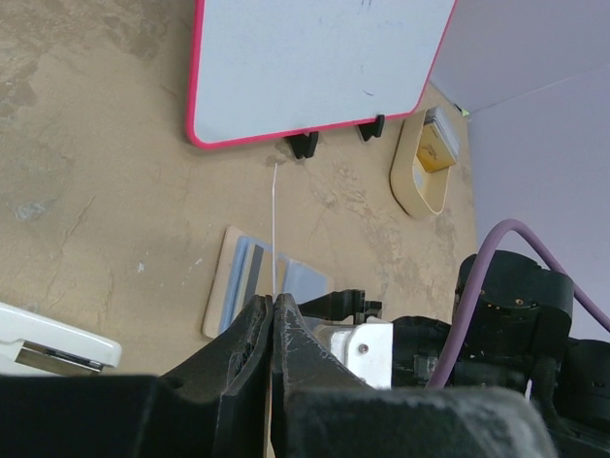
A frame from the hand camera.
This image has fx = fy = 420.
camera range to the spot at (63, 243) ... 28.8 cm
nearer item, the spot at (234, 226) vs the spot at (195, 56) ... The spot at (195, 56)
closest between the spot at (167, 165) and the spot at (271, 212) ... The spot at (167, 165)
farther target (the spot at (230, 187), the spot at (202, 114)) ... The spot at (230, 187)
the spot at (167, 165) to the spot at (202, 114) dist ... 5.4 cm
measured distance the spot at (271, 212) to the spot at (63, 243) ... 20.7 cm
